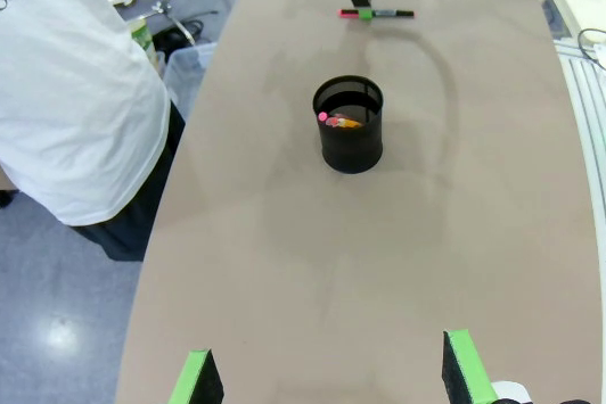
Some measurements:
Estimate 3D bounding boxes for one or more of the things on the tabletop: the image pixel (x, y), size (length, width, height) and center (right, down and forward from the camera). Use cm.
1. black mesh pen holder: [347, 109], [9.4, 7.9, 11.0], [5.7, -9.8, 51.1] cm

